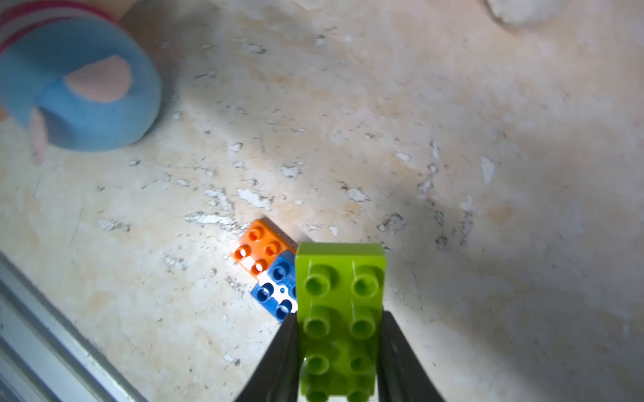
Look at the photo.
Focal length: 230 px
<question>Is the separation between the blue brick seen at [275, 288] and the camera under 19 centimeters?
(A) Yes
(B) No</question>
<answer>A</answer>
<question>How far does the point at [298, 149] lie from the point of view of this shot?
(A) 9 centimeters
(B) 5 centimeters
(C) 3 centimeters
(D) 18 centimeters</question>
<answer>D</answer>
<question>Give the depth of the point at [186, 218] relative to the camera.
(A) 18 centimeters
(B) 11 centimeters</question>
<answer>A</answer>
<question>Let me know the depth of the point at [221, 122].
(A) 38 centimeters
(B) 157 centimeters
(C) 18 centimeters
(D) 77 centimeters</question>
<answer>C</answer>
